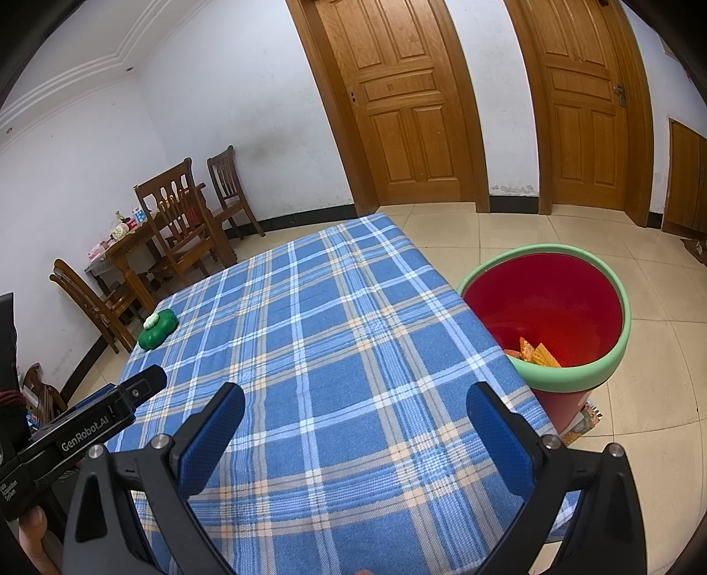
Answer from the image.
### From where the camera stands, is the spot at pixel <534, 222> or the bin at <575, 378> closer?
The bin at <575, 378>.

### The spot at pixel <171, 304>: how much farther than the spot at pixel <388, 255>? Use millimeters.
Approx. 115 millimeters.

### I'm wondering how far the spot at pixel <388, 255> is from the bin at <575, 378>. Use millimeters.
Approx. 290 millimeters.

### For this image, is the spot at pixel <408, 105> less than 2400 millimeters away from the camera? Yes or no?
Yes.

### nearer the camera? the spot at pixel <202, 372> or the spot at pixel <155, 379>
The spot at pixel <155, 379>.

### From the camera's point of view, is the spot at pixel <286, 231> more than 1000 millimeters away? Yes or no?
Yes.

